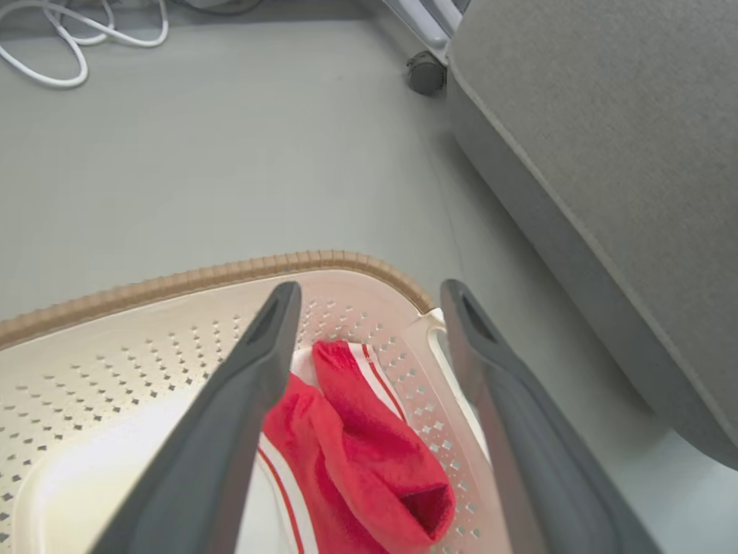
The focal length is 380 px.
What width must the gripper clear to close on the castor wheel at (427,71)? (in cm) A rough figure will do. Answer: 7 centimetres
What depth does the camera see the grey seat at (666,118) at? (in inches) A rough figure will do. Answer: 11 inches
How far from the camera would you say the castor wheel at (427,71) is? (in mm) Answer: 574 millimetres
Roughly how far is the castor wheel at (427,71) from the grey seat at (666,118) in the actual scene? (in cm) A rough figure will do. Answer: 38 centimetres
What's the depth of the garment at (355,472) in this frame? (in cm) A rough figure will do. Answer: 19 centimetres
